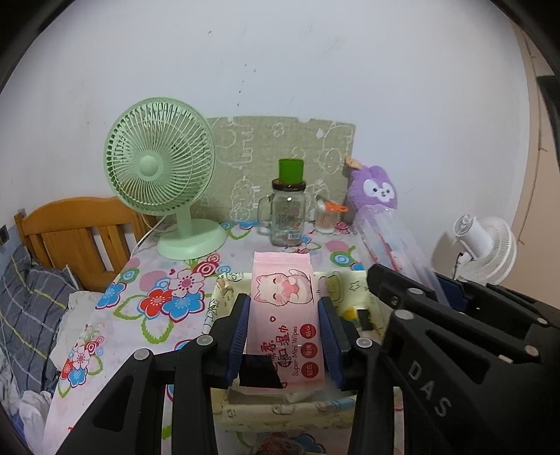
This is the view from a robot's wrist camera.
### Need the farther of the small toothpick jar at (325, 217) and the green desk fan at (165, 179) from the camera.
The small toothpick jar, I'd say.

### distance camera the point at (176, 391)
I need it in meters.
I'd say 0.049 meters.

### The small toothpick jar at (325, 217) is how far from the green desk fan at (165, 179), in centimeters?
About 36.8 centimeters apart.

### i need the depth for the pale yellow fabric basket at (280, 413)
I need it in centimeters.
That's 10.9 centimeters.

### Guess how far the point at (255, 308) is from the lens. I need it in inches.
4.6 inches from the camera.

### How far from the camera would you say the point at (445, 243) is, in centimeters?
Roughly 70.2 centimeters.

